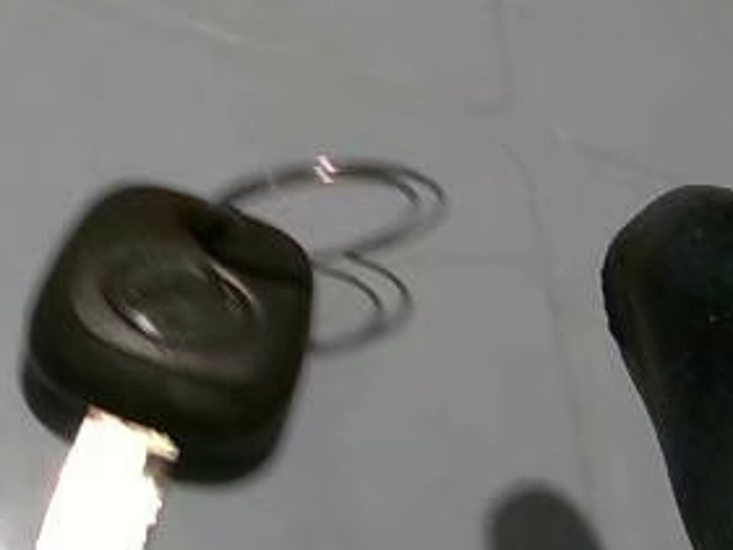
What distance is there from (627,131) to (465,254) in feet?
0.17

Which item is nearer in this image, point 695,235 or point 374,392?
point 695,235

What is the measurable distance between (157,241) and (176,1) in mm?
62

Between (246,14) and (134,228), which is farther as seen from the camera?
(246,14)

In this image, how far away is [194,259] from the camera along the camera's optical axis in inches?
5.22

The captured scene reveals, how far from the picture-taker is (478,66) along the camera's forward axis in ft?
0.63

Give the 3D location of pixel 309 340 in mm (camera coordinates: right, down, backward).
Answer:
(-8, 8, -143)

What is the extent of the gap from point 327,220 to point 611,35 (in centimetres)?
8.6

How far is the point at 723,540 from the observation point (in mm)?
90

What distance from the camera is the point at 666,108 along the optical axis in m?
0.20

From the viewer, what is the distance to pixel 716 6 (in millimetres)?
232

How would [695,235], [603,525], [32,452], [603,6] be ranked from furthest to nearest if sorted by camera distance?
[603,6] > [603,525] > [32,452] > [695,235]

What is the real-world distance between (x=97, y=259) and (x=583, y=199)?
3.37 inches

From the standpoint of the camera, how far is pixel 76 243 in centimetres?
12.8

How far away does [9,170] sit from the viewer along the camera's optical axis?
143 mm

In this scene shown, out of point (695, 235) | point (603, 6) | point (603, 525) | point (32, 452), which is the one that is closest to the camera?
point (695, 235)

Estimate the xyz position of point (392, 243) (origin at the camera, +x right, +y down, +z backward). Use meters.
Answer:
(0.003, -0.005, -0.159)

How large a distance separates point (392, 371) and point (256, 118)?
0.154 feet

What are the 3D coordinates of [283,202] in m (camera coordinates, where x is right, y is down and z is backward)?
(-0.012, -0.011, -0.156)

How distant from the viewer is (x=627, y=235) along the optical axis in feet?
0.34

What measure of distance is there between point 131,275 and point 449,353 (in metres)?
0.05

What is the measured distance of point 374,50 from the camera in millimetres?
185
